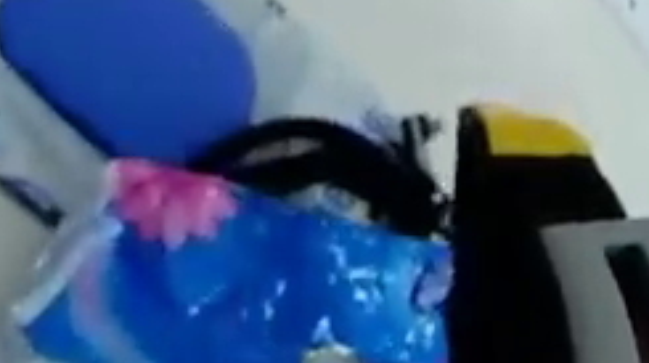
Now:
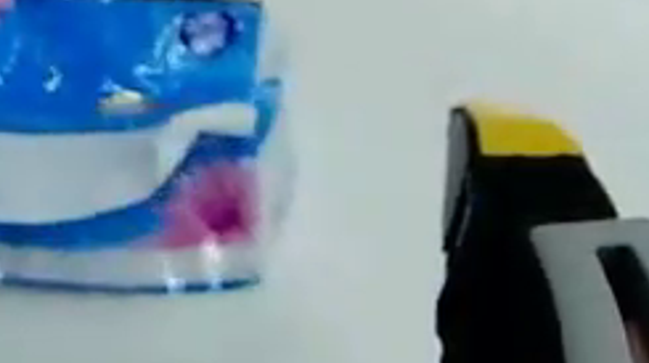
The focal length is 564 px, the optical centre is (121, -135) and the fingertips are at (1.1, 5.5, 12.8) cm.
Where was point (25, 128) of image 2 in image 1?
out of view
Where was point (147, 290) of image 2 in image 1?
out of view
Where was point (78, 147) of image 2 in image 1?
out of view
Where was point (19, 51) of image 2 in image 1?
[230, 281]
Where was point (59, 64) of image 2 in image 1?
[272, 308]
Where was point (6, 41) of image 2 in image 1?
[218, 265]
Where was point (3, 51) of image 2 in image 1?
[212, 279]
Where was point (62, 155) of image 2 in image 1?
out of view
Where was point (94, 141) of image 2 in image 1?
out of view
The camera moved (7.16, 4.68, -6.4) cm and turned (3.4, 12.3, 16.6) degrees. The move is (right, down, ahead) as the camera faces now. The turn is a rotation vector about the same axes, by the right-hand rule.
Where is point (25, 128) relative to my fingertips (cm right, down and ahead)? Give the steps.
Match in image 1: out of view, so can't triangulate
Estimated depth ~ 14.7 cm
Right of the camera ~ -2.8 cm
Down from the camera ~ 7.5 cm
Offset = (right, down, depth) - fingertips = (-2.8, 7.5, 14.7) - (1.1, 5.5, 12.8) = (-3.9, 2.0, 1.9) cm
Between the fingers? no
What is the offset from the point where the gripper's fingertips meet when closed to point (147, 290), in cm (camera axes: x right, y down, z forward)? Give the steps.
Match in image 1: out of view, so can't triangulate
Estimated depth ~ 14.3 cm
Right of the camera ~ 0.8 cm
Down from the camera ~ 13.6 cm
Offset = (right, down, depth) - fingertips = (0.8, 13.6, 14.3) - (1.1, 5.5, 12.8) = (-0.3, 8.1, 1.5) cm
Between the fingers? no
